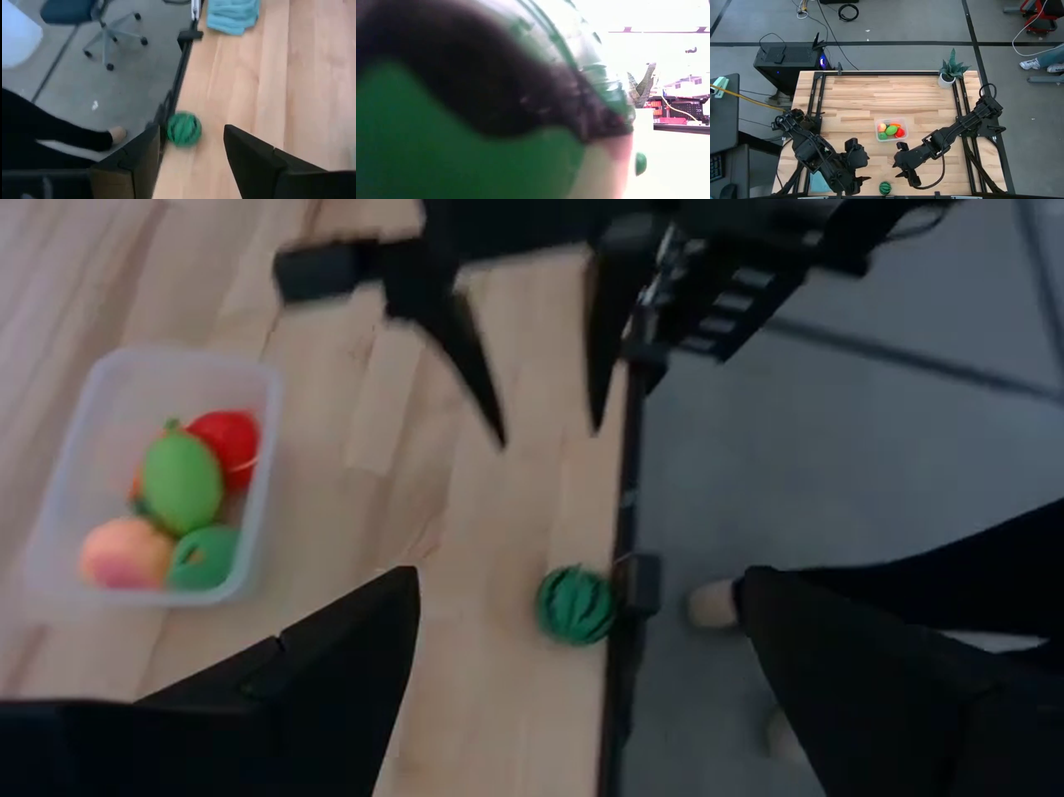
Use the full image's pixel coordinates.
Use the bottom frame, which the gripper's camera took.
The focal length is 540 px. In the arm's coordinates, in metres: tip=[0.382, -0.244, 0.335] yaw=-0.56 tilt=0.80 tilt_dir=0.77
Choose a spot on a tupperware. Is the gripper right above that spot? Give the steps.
Tupperware: pixel (140, 399)
Spot straight below the gripper: (447, 704)
Error right in the image ≈ -0.247 m
Error up in the image ≈ 0.206 m
Image right, in the arm's axes = (cos(yaw), sin(yaw)) = (cos(-0.56), sin(-0.56)) = (0.847, -0.531)
Image up, in the arm's axes = (-sin(yaw), cos(yaw)) = (0.531, 0.847)
Move = error right × image right + error up × image up = -0.247 × (0.847, -0.531) + 0.206 × (0.531, 0.847) = (-0.100, 0.306) m
Target = tip + move = (0.382, -0.244) + (-0.100, 0.306) = (0.282, 0.062) m
Length of the move = √((-0.100)² + 0.306²) = 0.322 m
Lined up (within 0.02 m)? 0.322 ≥ 0.02, so no
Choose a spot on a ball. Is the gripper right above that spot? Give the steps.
Ball: pixel (572, 604)
Spot straight below the gripper: (447, 704)
Error right in the image ≈ 0.083 m
Error up in the image ≈ 0.069 m
Image right, in the arm's axes = (cos(yaw), sin(yaw)) = (cos(-0.56), sin(-0.56)) = (0.847, -0.531)
Image up, in the arm's axes = (-sin(yaw), cos(yaw)) = (0.531, 0.847)
Move = error right × image right + error up × image up = 0.083 × (0.847, -0.531) + 0.069 × (0.531, 0.847) = (0.107, 0.014) m
Target = tip + move = (0.382, -0.244) + (0.107, 0.014) = (0.489, -0.230) m
Length of the move = √(0.107² + 0.014²) = 0.108 m
Lined up (within 0.02 m)? 0.108 ≥ 0.02, so no
